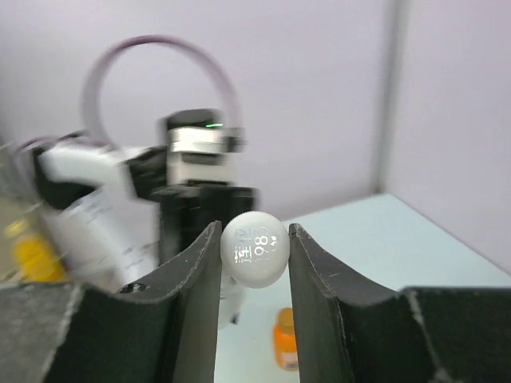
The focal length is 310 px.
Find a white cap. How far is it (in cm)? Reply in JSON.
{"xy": [254, 243], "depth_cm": 14.4}
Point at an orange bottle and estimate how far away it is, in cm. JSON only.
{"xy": [286, 355], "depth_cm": 54.4}
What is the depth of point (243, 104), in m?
0.842
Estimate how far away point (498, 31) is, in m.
0.628
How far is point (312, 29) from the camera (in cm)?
80.9
